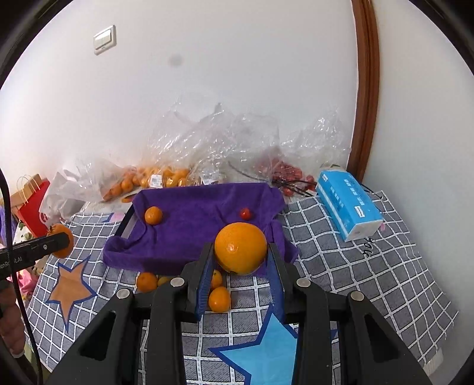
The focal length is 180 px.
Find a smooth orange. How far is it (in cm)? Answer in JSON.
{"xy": [240, 243], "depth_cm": 10.2}
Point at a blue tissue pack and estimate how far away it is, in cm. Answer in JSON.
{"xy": [356, 217], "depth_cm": 27.2}
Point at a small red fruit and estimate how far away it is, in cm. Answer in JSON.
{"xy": [246, 214], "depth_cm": 35.8}
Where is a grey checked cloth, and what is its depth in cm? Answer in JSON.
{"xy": [384, 266], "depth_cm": 23.6}
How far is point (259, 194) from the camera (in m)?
0.40
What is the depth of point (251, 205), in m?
0.39
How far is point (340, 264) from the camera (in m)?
0.26
